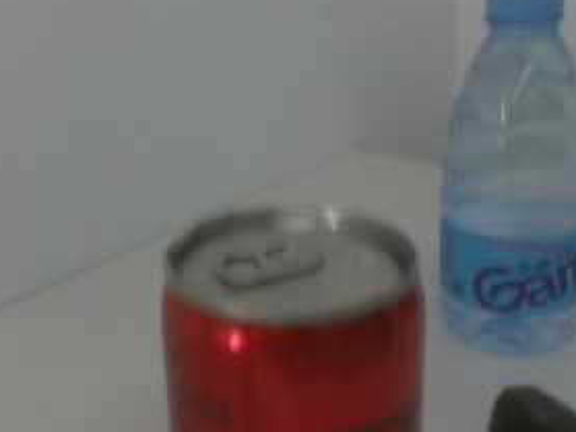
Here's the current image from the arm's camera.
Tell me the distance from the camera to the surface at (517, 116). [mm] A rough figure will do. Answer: 400
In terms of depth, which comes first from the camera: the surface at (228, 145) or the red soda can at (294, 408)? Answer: red soda can at (294, 408)
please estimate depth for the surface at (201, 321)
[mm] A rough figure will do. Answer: 218
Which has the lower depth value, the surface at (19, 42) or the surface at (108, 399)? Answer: surface at (108, 399)
